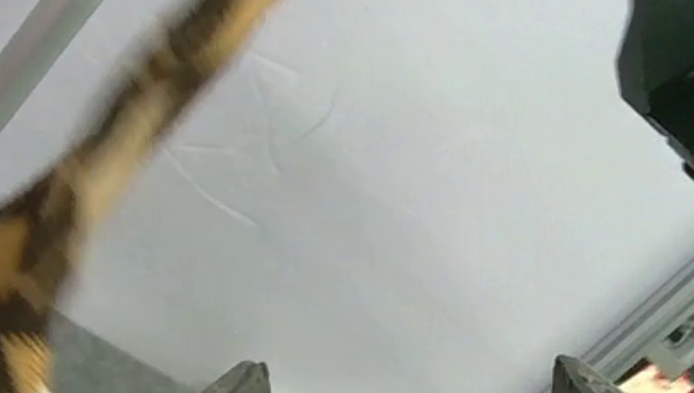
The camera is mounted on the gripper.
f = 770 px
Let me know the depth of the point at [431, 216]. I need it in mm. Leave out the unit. 682
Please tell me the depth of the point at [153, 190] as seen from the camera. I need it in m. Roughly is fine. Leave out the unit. 0.62
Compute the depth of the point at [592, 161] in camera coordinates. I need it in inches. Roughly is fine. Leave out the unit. 27
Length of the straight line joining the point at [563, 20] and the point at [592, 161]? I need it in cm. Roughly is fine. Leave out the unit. 14
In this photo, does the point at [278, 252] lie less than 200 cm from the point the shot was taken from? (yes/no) Yes
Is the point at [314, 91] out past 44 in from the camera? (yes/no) No
